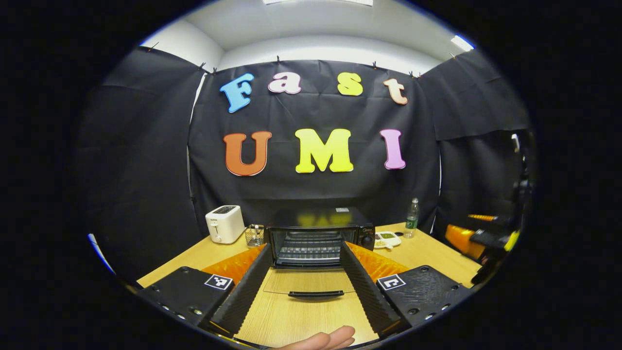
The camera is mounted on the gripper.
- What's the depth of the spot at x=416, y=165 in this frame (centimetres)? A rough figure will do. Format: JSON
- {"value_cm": 82}
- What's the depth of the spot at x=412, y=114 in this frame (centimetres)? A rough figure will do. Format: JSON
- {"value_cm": 80}
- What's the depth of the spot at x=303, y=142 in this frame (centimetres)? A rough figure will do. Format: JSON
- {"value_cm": 85}
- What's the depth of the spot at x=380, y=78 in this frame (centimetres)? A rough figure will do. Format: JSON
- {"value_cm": 86}
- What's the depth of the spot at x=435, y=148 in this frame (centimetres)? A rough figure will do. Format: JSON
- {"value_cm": 76}
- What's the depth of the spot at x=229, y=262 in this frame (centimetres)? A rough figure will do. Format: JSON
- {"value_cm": 9}
